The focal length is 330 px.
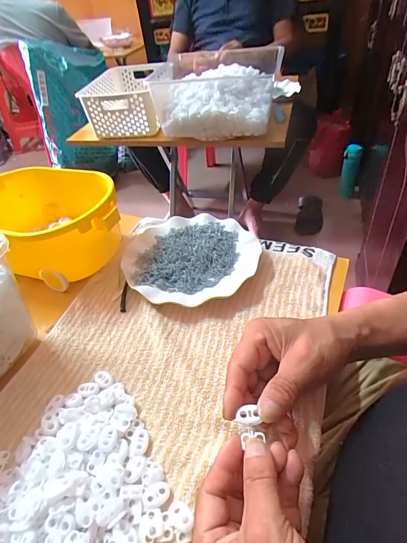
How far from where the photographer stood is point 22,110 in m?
2.250

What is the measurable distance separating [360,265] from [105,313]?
89.1 cm

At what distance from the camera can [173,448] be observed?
0.982 ft

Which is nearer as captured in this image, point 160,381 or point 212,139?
point 160,381

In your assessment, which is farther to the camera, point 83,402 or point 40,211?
point 40,211

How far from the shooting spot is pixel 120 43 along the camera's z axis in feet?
6.682

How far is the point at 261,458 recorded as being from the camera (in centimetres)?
22.8

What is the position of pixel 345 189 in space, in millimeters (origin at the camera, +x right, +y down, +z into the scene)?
(615, -353, 1444)

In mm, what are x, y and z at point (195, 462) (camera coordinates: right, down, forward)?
(-7, 165, 289)

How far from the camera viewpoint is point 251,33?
55.41 inches

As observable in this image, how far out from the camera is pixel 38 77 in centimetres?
140.3

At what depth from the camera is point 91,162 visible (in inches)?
66.03

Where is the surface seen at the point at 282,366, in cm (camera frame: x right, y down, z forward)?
(6.4, 7.7, 27.3)

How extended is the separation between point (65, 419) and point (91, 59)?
5.444 ft

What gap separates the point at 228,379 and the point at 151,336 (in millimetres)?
144

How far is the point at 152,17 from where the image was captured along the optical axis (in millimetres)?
1643

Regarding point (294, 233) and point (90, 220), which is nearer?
point (90, 220)

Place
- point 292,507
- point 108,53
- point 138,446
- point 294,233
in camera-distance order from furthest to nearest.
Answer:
1. point 108,53
2. point 294,233
3. point 138,446
4. point 292,507

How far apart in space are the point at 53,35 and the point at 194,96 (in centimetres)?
117.6

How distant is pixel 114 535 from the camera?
0.248 metres

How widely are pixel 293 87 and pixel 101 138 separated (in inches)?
24.33

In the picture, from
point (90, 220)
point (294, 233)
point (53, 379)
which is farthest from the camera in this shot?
point (294, 233)

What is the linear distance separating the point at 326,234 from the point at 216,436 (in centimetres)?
123.0
